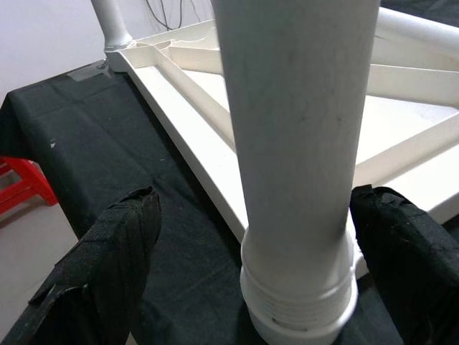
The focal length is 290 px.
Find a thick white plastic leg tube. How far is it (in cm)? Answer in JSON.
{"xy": [118, 39], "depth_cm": 46.1}
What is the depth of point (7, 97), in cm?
48.1
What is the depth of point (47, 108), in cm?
44.0
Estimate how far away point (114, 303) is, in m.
0.067
